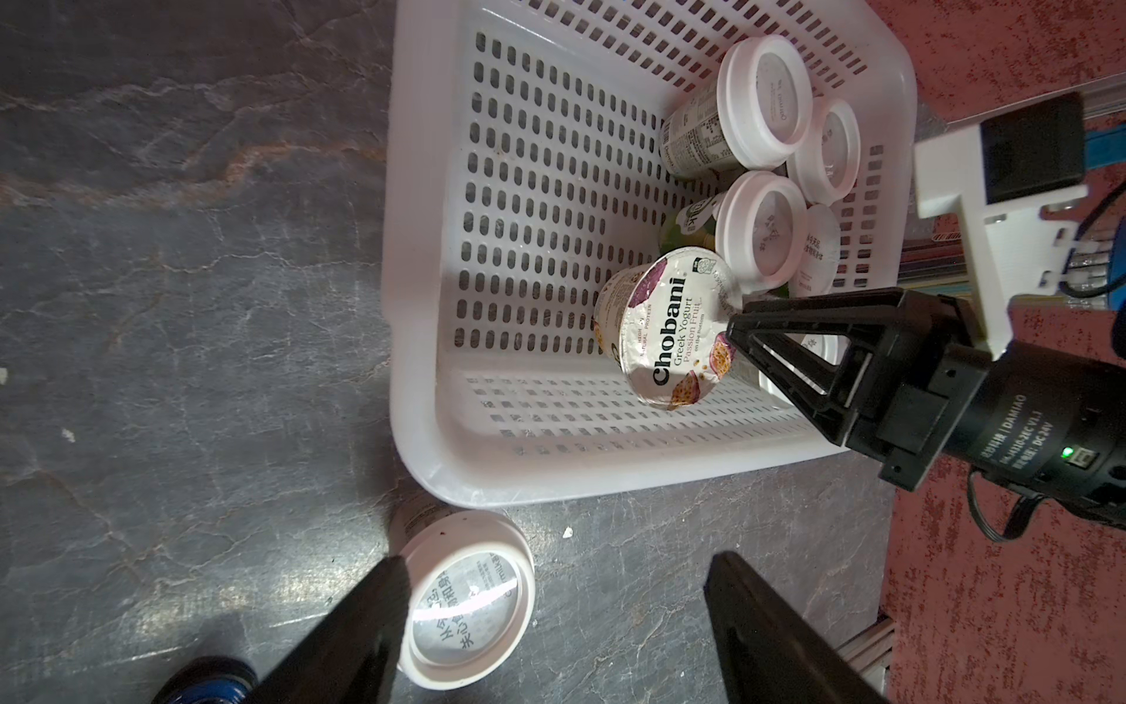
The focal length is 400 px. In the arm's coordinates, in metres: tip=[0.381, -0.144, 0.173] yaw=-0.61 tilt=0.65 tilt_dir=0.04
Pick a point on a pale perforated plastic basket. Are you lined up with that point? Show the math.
Pale perforated plastic basket: at (533, 194)
Going straight down, the gripper lands at: (479, 486)
Error right in the image ~ 0.073 m
Error up in the image ~ 0.128 m
Image right, in the arm's axes = (cos(yaw), sin(yaw)) = (cos(-0.61), sin(-0.61)) = (0.820, -0.573)
Image up, in the arm's axes = (-sin(yaw), cos(yaw)) = (0.573, 0.820)
Move = error right * image right + error up * image up = 0.073 * (0.820, -0.573) + 0.128 * (0.573, 0.820) = (0.133, 0.063) m
Target = tip + move = (0.381, -0.144) + (0.133, 0.063) = (0.514, -0.081) m
Distance to move = sqrt(0.133**2 + 0.063**2) = 0.147 m
Lined up (within 0.02 m)? 0.147 >= 0.02, so no
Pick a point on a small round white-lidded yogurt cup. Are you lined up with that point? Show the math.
Small round white-lidded yogurt cup: at (467, 553)
Going straight down, the gripper lands at: (479, 486)
Error right in the image ~ 0.003 m
Error up in the image ~ -0.039 m
Image right, in the arm's axes = (cos(yaw), sin(yaw)) = (cos(-0.61), sin(-0.61)) = (0.820, -0.573)
Image up, in the arm's axes = (-sin(yaw), cos(yaw)) = (0.573, 0.820)
Move = error right * image right + error up * image up = 0.003 * (0.820, -0.573) + (-0.039) * (0.573, 0.820) = (-0.020, -0.034) m
Target = tip + move = (0.381, -0.144) + (-0.020, -0.034) = (0.361, -0.178) m
Distance to move = sqrt((-0.020)**2 + (-0.034)**2) = 0.039 m
Lined up (within 0.02 m)? 0.039 >= 0.02, so no
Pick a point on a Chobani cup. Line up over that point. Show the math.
Chobani cup: at (666, 309)
Going straight down, the gripper lands at: (479, 486)
Error right in the image ~ 0.132 m
Error up in the image ~ 0.059 m
Image right, in the arm's axes = (cos(yaw), sin(yaw)) = (cos(-0.61), sin(-0.61)) = (0.820, -0.573)
Image up, in the arm's axes = (-sin(yaw), cos(yaw)) = (0.573, 0.820)
Move = error right * image right + error up * image up = 0.132 * (0.820, -0.573) + 0.059 * (0.573, 0.820) = (0.142, -0.027) m
Target = tip + move = (0.381, -0.144) + (0.142, -0.027) = (0.523, -0.171) m
Distance to move = sqrt(0.142**2 + (-0.027)**2) = 0.145 m
Lined up to begin with (within 0.02 m)? 0.145 >= 0.02, so no
